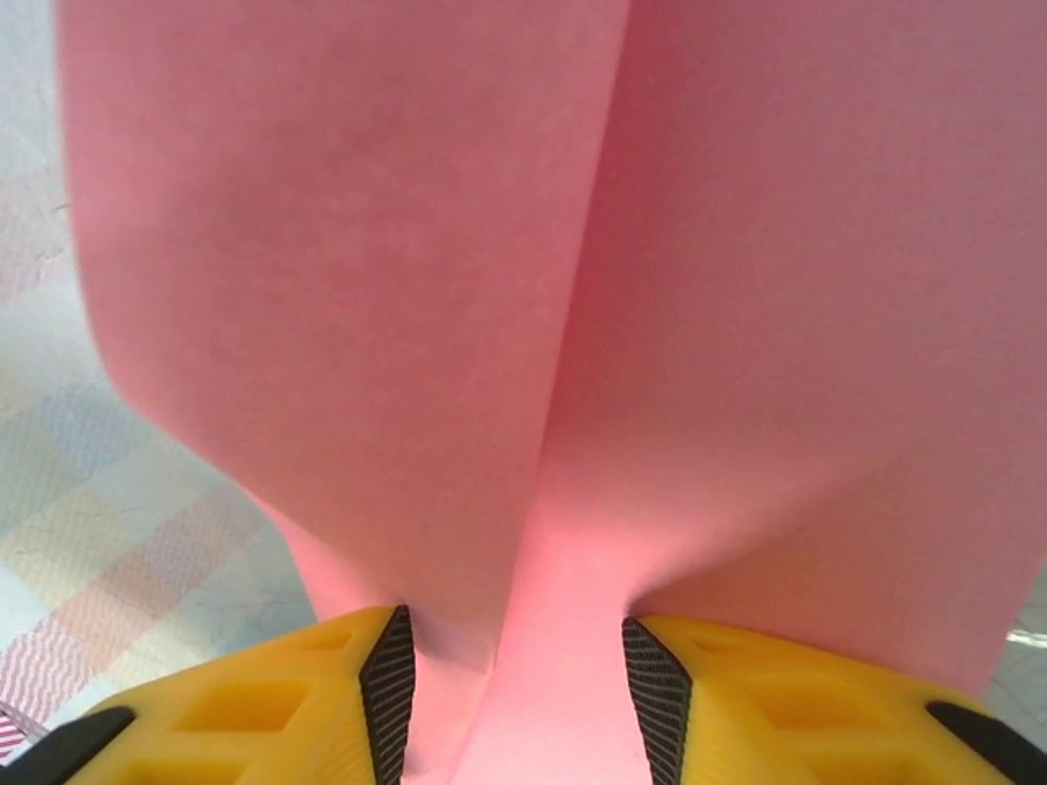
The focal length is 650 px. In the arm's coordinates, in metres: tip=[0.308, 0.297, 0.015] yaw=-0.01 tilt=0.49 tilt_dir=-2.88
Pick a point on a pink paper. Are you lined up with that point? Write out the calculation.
Pink paper: pixel (336, 200)
Spot straight below the gripper: (532, 626)
Error right in the picture ≈ -0.023 m
Error up in the picture ≈ 0.060 m
Picture right, in the arm's axes = (cos(yaw), sin(yaw)) = (cos(-0.01), sin(-0.01)) = (1.000, -0.010)
Picture up, in the arm's axes = (-sin(yaw), cos(yaw)) = (0.010, 1.000)
Move = error right × picture right + error up × picture up = -0.023 × (1.000, -0.010) + 0.060 × (0.010, 1.000) = (-0.022, 0.060) m
Goal = tip + move = (0.308, 0.297) + (-0.022, 0.060) = (0.286, 0.357) m
Length of the move = √((-0.022)² + 0.060²) = 0.064 m
Lined up (within 0.02 m)? 0.064 ≥ 0.02, so no
